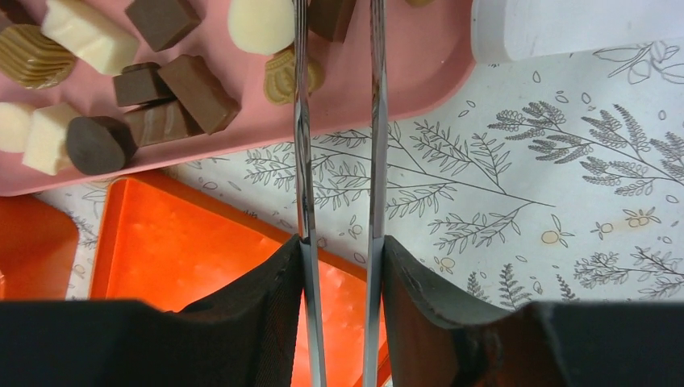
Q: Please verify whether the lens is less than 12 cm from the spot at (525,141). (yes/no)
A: No
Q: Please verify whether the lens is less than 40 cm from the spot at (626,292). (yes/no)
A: Yes
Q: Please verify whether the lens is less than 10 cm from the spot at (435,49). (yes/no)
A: No
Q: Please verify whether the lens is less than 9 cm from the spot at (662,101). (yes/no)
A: No
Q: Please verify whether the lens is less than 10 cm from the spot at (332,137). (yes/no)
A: No
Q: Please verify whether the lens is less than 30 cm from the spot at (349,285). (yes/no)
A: Yes
